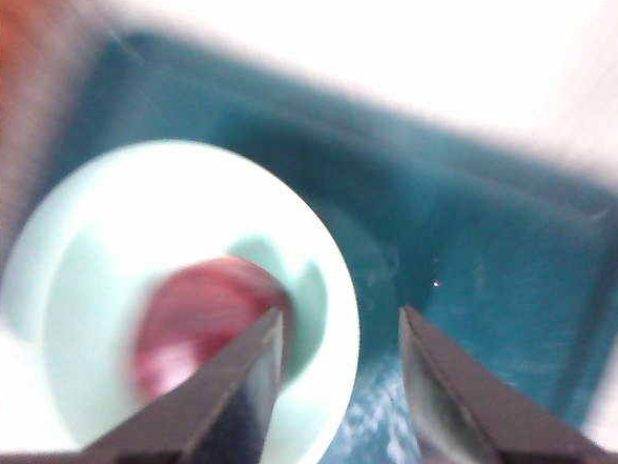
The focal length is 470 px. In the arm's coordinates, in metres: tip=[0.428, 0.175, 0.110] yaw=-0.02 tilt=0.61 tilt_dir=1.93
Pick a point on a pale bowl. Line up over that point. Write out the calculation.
Pale bowl: pixel (88, 274)
Going straight down, the gripper lands at: (360, 320)
Gap right in the image ~ -0.108 m
Gap up in the image ~ 0.015 m
Image right, in the arm's axes = (cos(yaw), sin(yaw)) = (cos(-0.02), sin(-0.02)) = (1.000, -0.020)
Image up, in the arm's axes = (-sin(yaw), cos(yaw)) = (0.020, 1.000)
Move = gap right * image right + gap up * image up = -0.108 * (1.000, -0.020) + 0.015 * (0.020, 1.000) = (-0.108, 0.017) m
New position = tip + move = (0.428, 0.175) + (-0.108, 0.017) = (0.320, 0.192) m
Distance to move = sqrt((-0.108)**2 + 0.017**2) = 0.109 m
Lined up already (within 0.02 m)? 0.109 >= 0.02, so no
